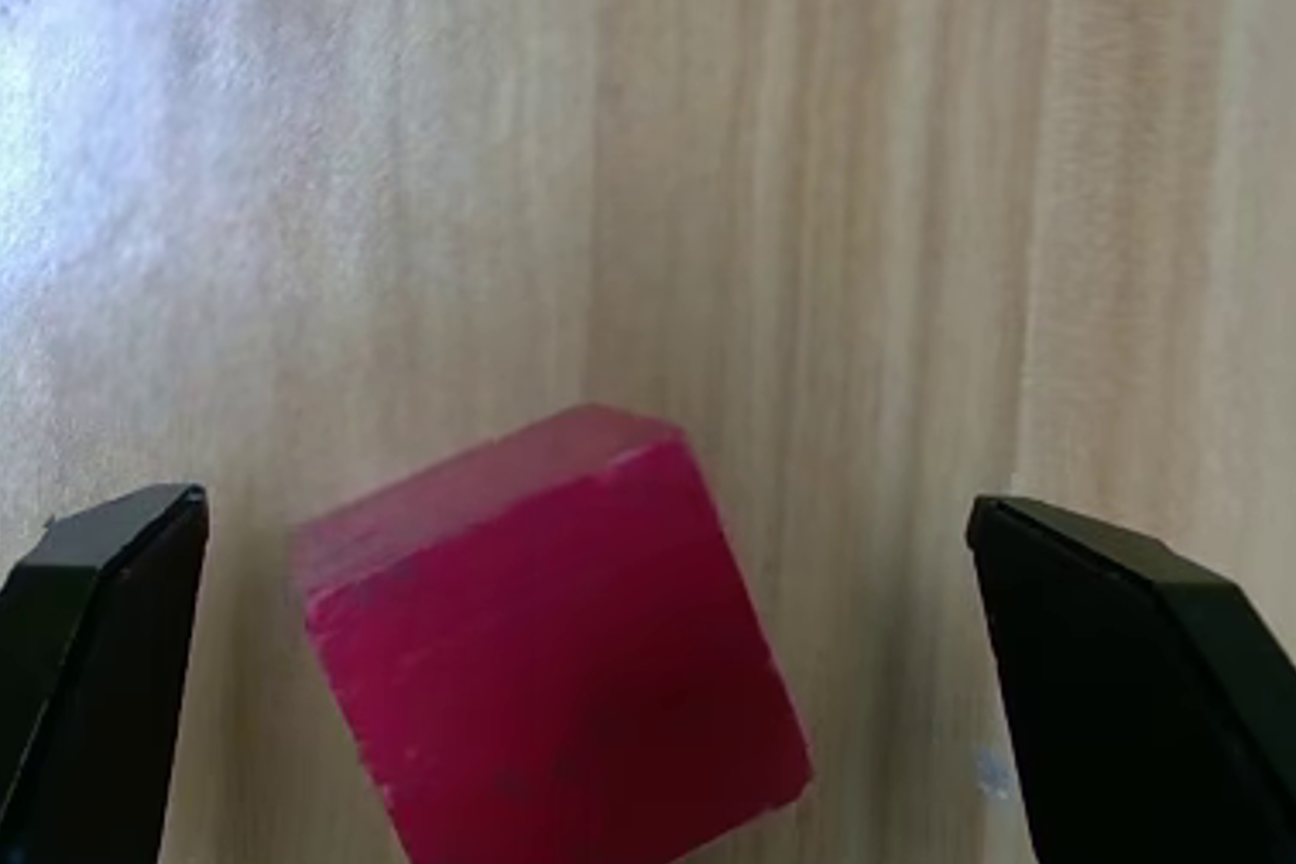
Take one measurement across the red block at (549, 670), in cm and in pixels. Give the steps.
Physical size ≈ 3.6 cm
Opposite edges: (360, 752), (741, 588)
Size in the image = √((741 − 360)² + (752 − 588)²) = 415 px
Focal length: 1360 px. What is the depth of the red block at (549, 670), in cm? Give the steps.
Distance from the camera = focal length × physical size ÷ size in the image = 1360 × 3.6 ÷ 415 = 11.8 cm
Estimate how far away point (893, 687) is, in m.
0.173
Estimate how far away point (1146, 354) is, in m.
0.173
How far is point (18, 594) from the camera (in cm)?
9.9
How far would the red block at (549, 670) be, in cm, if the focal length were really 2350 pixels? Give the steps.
Distance from the camera = focal length × physical size ÷ size in the image = 2350 × 3.6 ÷ 415 = 20.4 cm
